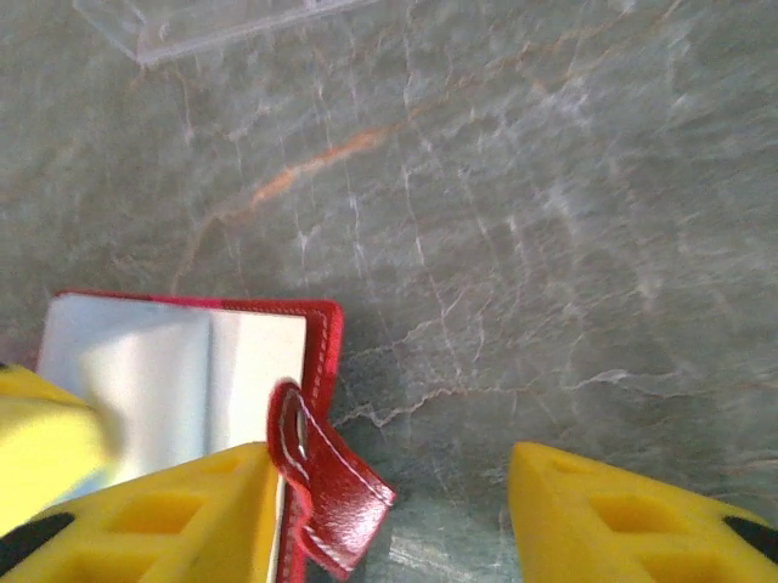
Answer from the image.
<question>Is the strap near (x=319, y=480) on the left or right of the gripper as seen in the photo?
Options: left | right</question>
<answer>left</answer>
